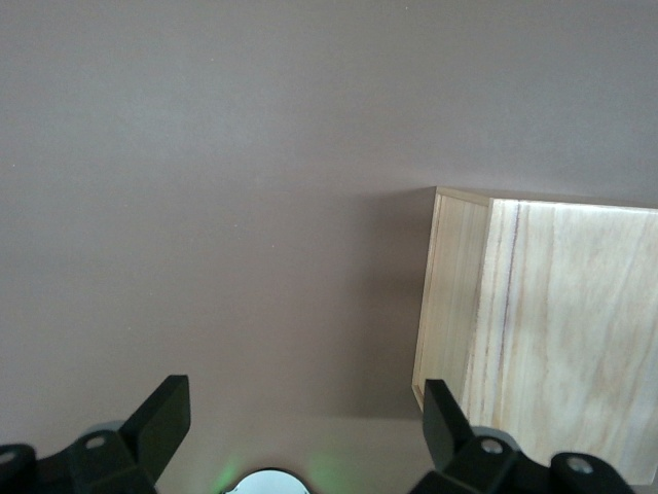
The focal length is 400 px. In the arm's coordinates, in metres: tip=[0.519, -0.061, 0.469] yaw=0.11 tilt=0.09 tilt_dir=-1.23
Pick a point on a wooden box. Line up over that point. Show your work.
Wooden box: pixel (538, 331)
Spot straight below the gripper: (319, 238)
Error right in the picture ≈ 0.246 m
Error up in the picture ≈ -0.080 m
Picture right, in the arm's axes = (cos(yaw), sin(yaw)) = (cos(0.11), sin(0.11)) = (0.994, 0.110)
Picture up, in the arm's axes = (-sin(yaw), cos(yaw)) = (-0.110, 0.994)
Move = error right × picture right + error up × picture up = 0.246 × (0.994, 0.110) + (-0.080) × (-0.110, 0.994) = (0.253, -0.052) m
Target = tip + move = (0.519, -0.061) + (0.253, -0.052) = (0.772, -0.113) m
Length of the move = √(0.253² + (-0.052)²) = 0.258 m
Lined up already (within 0.02 m)? 0.258 ≥ 0.02, so no
